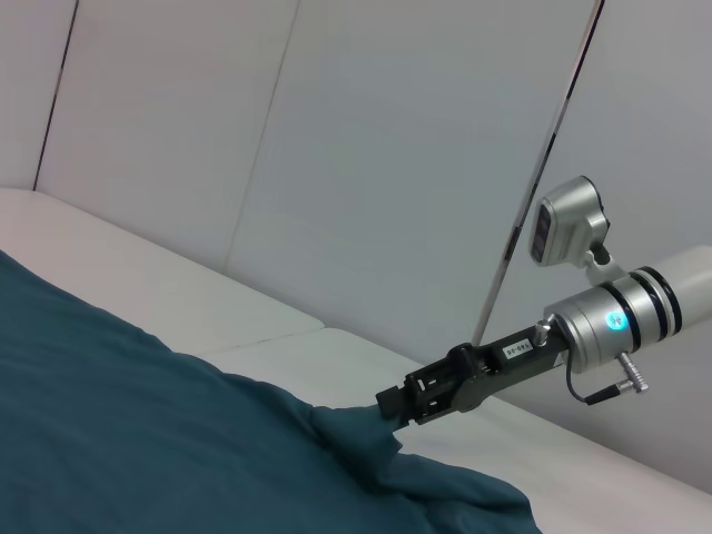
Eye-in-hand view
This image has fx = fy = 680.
Operator: Need depth of the shirt @ (168, 446) from the camera.
1) 28.3 cm
2) 44.8 cm
3) 70.9 cm
Robot: 2
Operator: Depth to pixel (148, 63), please.
1) 202.4 cm
2) 48.6 cm
3) 99.1 cm
4) 23.8 cm
Robot: 3
Operator: How far do you reckon pixel (187, 28) is from the pale wall @ (335, 146)?
1) 63.3 cm
2) 42.8 cm
3) 28.9 cm
Robot: 3
Operator: Checking: how far is pixel (187, 28) from my camera right now?
1) 95.9 cm
2) 50.5 cm
3) 26.6 cm
Robot: 1
Operator: Which has more distance from the camera: pixel (494, 456) or pixel (100, 211)?
1) pixel (100, 211)
2) pixel (494, 456)
Robot: 1
Operator: I need to know which of pixel (665, 464) and pixel (189, 138) is farther from the camera.
1) pixel (665, 464)
2) pixel (189, 138)
Robot: 2
Operator: Are the camera and the pale wall @ (335, 146) separated by more than 40 cm?
1) No
2) Yes
Robot: 2
Operator: Where along the depth axis is pixel (320, 23), counting from the camera?
1) 87.2 cm
2) 122.2 cm
3) 171.4 cm
Robot: 1
